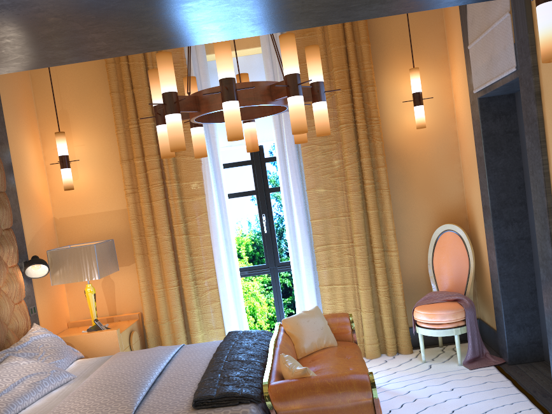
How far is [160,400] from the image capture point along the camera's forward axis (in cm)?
326

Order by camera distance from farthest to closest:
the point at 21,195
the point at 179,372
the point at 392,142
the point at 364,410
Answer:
1. the point at 392,142
2. the point at 21,195
3. the point at 179,372
4. the point at 364,410

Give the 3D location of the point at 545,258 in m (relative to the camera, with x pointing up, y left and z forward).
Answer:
(-0.32, -1.69, 3.50)

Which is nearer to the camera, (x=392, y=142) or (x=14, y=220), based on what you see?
(x=14, y=220)

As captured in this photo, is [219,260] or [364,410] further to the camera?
[219,260]

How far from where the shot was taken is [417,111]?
5022 mm

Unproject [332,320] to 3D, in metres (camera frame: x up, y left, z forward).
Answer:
(-0.91, -0.45, 4.47)

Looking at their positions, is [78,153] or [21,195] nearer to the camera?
[21,195]

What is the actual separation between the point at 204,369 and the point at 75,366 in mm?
1293

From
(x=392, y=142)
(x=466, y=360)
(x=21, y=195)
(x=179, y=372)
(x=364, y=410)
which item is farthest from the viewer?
(x=392, y=142)

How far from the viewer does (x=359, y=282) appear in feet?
16.9

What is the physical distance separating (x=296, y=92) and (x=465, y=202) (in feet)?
9.27

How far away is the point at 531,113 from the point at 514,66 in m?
0.35

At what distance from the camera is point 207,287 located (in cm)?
527

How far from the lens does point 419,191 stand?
17.3 ft

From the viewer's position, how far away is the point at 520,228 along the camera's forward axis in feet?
14.6

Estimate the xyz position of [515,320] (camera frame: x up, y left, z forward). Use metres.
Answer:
(-0.92, -1.93, 4.47)

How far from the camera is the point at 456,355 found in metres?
4.89

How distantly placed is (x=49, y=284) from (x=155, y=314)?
3.24ft

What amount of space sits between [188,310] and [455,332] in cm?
238

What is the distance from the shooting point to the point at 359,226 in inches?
201

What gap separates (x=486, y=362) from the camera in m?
4.59

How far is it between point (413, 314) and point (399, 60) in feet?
7.63
